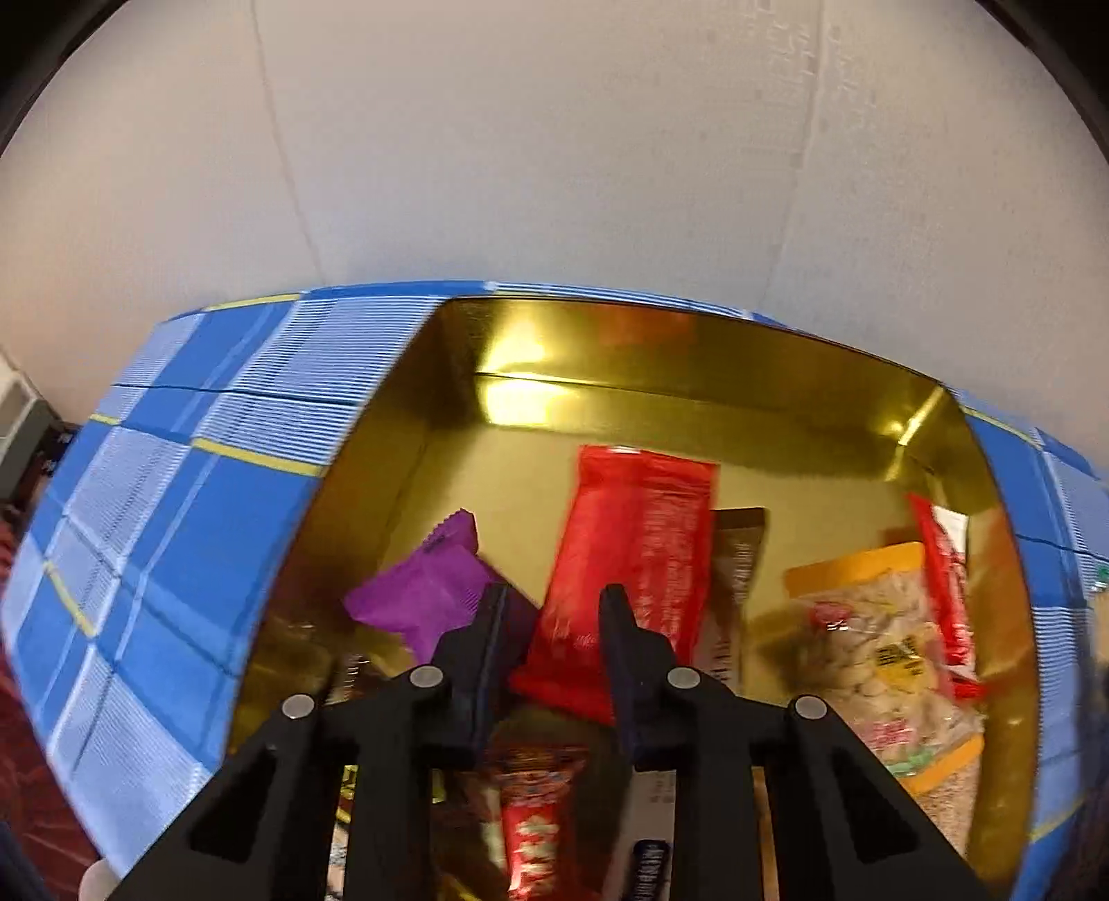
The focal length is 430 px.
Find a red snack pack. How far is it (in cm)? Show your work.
Pixel: (637, 530)
Edge pixels: (555, 562), (703, 607)
Size in the image = √((703 − 555)² + (607 − 562)²) = 155 px
Physical size ≈ 5.0 cm
Distance = focal length × physical size / size in the image = 430 × 5.0 / 155 = 13.9 cm
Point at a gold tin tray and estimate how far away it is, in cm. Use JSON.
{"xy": [818, 433], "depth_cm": 19.6}
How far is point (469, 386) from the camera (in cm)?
22.1
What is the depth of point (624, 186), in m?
0.234
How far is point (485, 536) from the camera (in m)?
0.173
